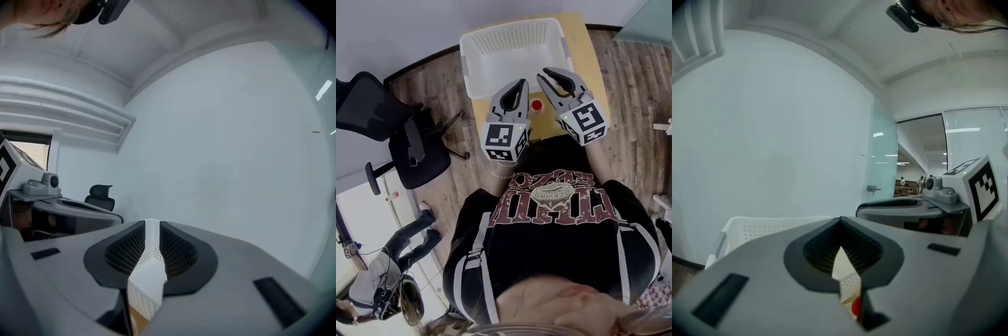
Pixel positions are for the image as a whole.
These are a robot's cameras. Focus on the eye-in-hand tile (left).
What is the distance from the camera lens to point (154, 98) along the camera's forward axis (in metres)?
1.149

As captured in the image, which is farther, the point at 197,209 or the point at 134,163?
the point at 134,163

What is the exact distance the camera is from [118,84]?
1493 mm

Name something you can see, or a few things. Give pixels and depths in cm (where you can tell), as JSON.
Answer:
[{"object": "white perforated basket", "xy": [147, 279]}, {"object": "black office chair", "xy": [99, 194], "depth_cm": 91.7}, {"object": "plain white wall", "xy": [228, 143], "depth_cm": 69.4}]

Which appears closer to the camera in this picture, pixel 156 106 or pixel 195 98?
pixel 195 98

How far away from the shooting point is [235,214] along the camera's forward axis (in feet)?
2.034

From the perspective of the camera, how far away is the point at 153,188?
1058 mm

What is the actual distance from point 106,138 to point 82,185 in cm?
85.1

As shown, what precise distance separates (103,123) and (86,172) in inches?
32.48

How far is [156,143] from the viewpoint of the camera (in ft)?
3.523

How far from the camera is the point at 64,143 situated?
2.922ft

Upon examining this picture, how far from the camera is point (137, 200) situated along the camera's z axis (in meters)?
1.193

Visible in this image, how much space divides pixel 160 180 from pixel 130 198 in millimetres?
593

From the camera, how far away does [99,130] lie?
133.0 cm

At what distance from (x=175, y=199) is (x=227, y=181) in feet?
1.552

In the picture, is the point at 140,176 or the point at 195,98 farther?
the point at 140,176

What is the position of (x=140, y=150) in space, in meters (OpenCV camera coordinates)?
(-0.343, -0.224, 1.216)

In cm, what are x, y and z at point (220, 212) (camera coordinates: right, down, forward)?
(40.0, 32.6, 67.9)
